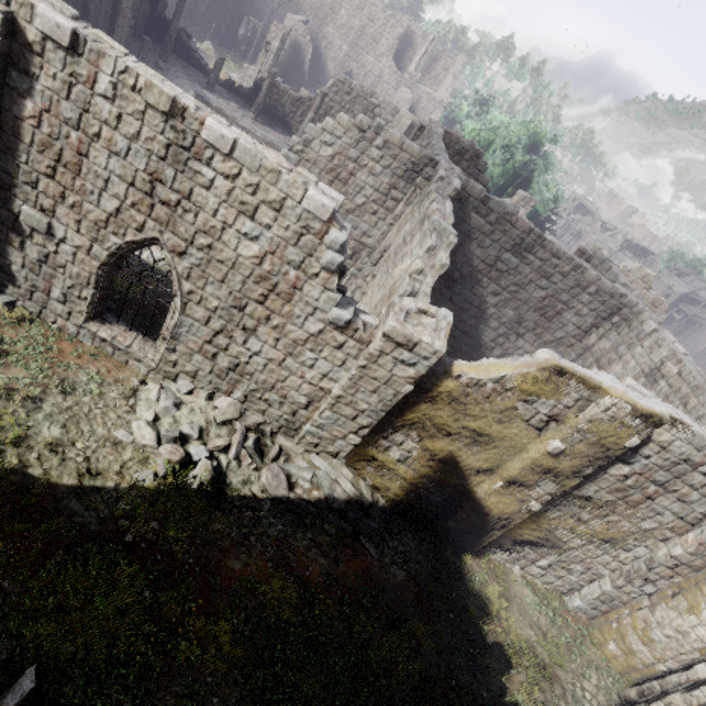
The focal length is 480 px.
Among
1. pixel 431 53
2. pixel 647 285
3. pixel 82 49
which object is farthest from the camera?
pixel 431 53

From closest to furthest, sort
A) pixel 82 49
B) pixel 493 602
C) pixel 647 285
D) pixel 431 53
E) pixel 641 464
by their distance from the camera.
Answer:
pixel 82 49 < pixel 641 464 < pixel 493 602 < pixel 647 285 < pixel 431 53

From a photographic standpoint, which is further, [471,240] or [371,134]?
[471,240]

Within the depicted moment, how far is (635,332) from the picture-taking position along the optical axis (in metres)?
19.4

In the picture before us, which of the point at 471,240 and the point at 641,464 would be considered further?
the point at 471,240

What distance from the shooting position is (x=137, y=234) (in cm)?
1013

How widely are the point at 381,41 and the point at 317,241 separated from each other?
6148cm

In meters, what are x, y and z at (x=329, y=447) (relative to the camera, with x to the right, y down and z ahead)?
(-0.66, 2.48, 12.52)

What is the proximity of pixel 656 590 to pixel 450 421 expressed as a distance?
7946 millimetres

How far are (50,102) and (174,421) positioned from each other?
6.97 metres

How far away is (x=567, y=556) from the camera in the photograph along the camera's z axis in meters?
14.1

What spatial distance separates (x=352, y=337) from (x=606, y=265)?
687 inches

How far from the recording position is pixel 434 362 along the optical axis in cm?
1056

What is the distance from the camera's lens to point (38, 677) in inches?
254

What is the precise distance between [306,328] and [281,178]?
322 centimetres

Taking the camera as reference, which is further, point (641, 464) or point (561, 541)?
point (561, 541)

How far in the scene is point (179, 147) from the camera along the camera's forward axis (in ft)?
29.9

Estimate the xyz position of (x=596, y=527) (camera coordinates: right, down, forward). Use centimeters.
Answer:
(634, 465, 1335)

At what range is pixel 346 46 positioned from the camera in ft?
198

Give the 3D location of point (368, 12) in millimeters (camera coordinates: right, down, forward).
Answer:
(1521, -39580, 58730)

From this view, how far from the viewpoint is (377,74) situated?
204ft

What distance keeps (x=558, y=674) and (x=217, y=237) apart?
44.2ft

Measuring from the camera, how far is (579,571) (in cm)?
1437
